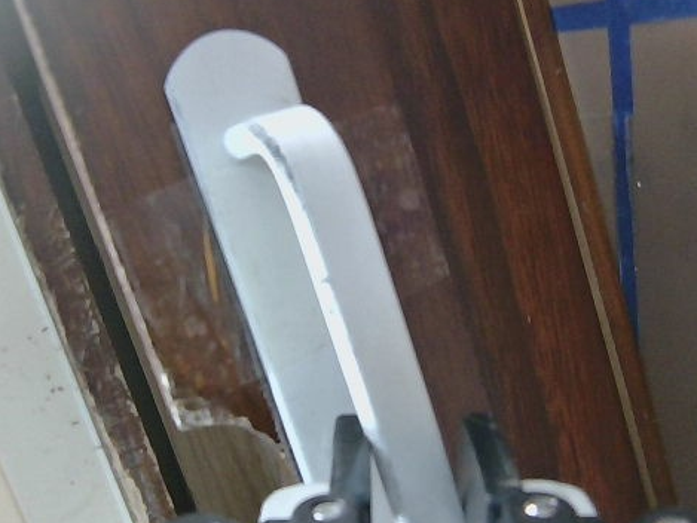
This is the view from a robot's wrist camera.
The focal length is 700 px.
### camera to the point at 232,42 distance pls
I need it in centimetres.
16.1 cm

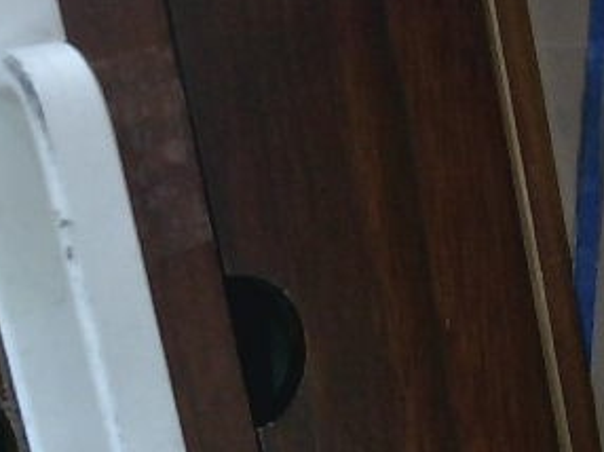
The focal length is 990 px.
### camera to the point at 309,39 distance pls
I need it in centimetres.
25.3 cm

